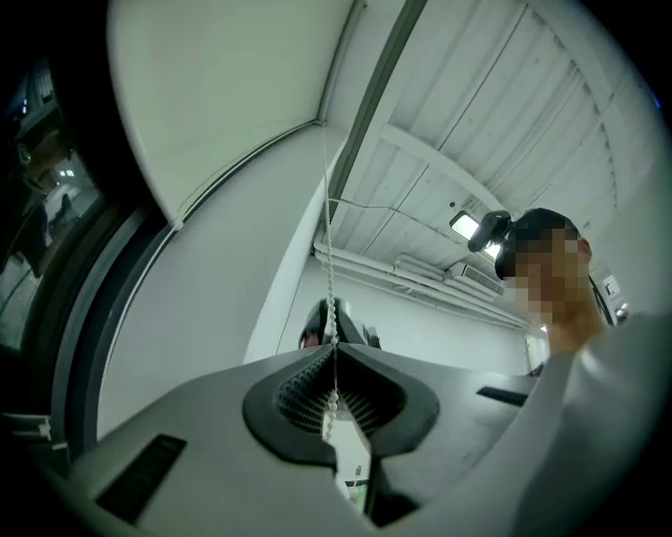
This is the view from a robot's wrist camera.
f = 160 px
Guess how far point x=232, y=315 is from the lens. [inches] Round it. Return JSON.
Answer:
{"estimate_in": 8}
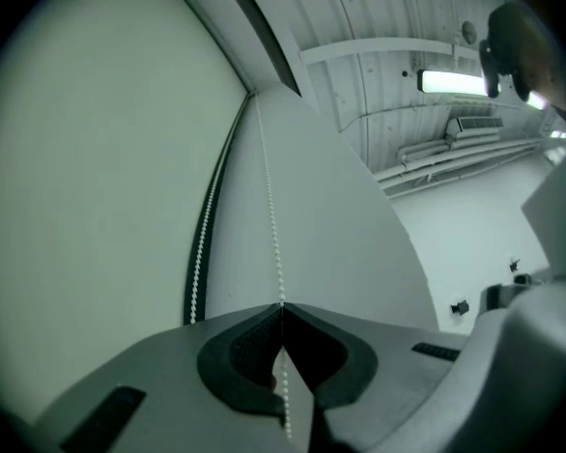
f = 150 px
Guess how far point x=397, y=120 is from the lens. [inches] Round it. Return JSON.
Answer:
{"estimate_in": 43}
